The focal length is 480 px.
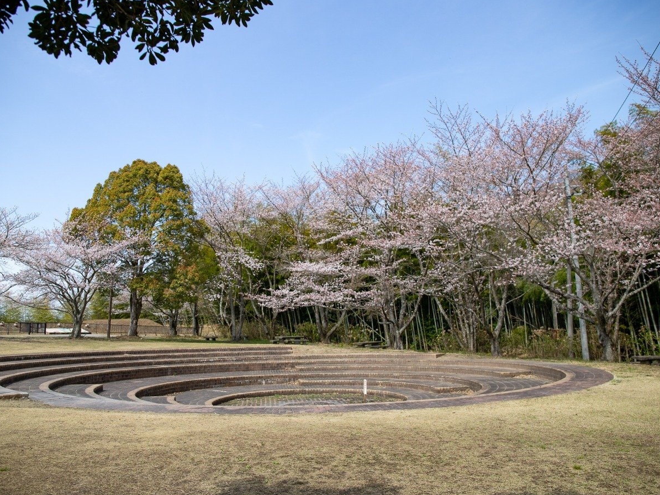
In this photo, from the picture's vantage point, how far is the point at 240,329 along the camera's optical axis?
2505 centimetres

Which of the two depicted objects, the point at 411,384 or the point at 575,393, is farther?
the point at 411,384

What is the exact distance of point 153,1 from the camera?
11.2ft

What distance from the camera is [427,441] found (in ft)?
15.6

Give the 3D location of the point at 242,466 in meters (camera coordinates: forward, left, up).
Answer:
(3.99, 0.72, -1.81)

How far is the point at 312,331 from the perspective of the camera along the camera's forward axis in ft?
85.4

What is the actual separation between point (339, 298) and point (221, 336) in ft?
43.3

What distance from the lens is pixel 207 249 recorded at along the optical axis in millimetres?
28818

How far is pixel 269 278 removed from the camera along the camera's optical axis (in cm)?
2578

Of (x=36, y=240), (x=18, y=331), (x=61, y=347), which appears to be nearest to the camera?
(x=61, y=347)

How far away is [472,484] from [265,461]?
5.59 ft

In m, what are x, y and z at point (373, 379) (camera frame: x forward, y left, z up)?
(12.52, -1.11, -3.42)

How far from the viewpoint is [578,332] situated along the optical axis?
17294 mm

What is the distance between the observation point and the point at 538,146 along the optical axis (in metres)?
14.7

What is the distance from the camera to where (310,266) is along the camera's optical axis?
2142cm

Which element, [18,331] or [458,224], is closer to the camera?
[458,224]

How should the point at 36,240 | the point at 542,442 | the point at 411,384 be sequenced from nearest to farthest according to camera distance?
the point at 542,442 → the point at 411,384 → the point at 36,240

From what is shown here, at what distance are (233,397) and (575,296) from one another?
940cm

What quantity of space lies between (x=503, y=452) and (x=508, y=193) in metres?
11.4

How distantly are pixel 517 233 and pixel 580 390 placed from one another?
7646 mm

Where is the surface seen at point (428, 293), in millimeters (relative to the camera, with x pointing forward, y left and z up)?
(18135, -3686, -1706)

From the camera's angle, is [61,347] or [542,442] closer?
[542,442]

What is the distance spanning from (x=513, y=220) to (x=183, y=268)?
1694 centimetres
